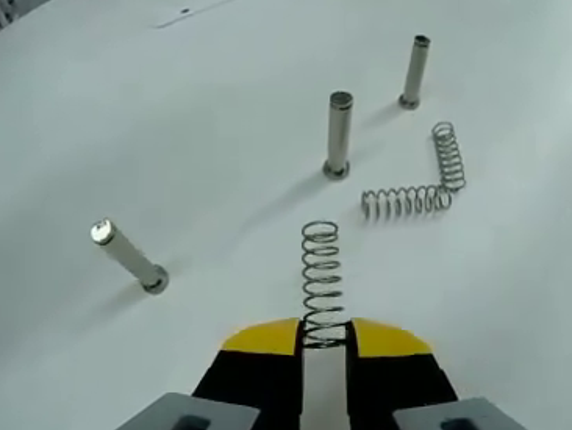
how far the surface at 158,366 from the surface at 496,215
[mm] 212 millimeters.
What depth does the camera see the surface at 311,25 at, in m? 0.311 meters.
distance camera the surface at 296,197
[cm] 19.6 centimeters.
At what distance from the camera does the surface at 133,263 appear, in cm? 14.5 centimeters.
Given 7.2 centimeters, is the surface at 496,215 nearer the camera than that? Nope.
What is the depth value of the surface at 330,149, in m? 0.184 meters.
